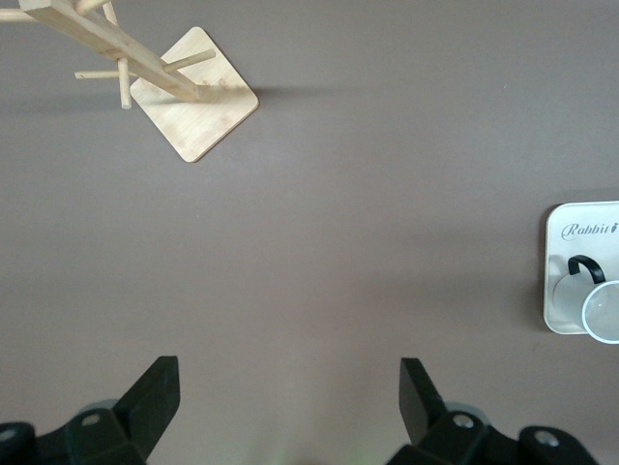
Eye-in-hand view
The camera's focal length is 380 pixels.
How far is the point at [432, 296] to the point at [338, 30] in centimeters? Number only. 46.5
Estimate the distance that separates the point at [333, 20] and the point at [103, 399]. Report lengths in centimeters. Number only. 79.2
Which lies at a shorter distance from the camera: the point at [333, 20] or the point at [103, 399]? point at [333, 20]
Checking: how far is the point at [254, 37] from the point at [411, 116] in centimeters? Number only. 28.5
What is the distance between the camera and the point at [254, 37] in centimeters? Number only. 60.5
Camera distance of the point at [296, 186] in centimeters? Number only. 63.2
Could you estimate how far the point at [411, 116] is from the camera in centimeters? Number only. 60.6
